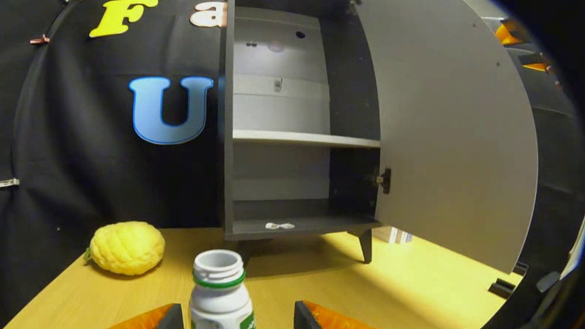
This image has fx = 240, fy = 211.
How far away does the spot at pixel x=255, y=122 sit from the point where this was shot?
701 mm

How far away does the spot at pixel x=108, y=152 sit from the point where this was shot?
641 mm

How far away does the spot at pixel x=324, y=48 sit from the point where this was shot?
792 mm

